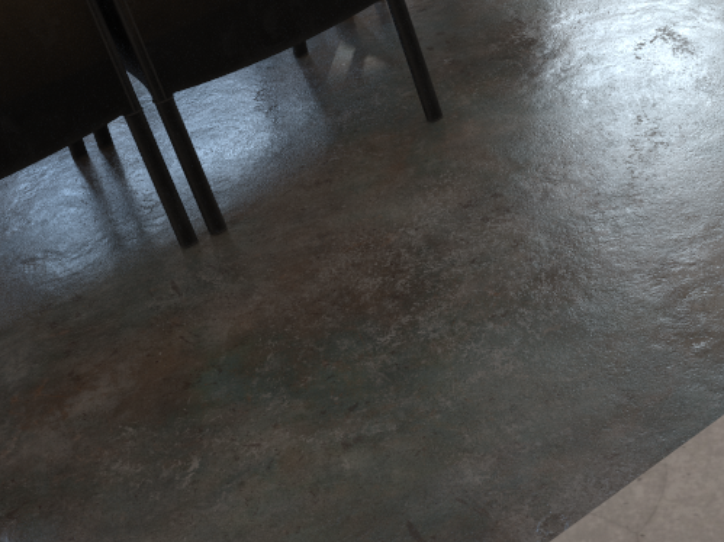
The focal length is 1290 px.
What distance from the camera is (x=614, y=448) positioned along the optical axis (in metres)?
2.20

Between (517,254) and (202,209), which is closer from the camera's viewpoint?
(517,254)

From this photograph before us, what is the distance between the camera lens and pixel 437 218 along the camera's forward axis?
2959 mm

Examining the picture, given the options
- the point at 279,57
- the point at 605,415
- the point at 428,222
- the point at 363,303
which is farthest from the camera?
the point at 279,57

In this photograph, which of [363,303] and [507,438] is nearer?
[507,438]

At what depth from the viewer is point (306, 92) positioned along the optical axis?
369 centimetres

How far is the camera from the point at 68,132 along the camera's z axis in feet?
9.58

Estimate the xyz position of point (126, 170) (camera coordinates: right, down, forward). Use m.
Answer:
(-0.63, -0.27, 3.54)

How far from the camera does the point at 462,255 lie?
9.20 feet

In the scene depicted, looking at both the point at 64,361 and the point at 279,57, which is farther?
the point at 279,57

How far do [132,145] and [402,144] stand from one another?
83 centimetres

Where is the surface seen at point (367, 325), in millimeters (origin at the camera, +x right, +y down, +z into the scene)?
(13, 112, 2676)

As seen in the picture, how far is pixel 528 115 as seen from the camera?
3.27 meters

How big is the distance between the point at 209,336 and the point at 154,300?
0.77 ft

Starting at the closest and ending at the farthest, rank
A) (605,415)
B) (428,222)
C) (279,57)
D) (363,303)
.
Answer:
(605,415) → (363,303) → (428,222) → (279,57)

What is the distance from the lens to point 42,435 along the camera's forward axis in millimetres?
2633

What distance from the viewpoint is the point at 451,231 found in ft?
9.51

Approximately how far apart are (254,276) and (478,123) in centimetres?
75

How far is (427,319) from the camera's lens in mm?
2641

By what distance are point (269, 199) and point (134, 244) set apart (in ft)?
1.13

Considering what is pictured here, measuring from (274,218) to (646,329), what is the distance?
1052 millimetres

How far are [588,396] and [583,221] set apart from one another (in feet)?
1.93

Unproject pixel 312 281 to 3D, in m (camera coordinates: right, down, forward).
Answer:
(-0.11, 0.02, 2.86)
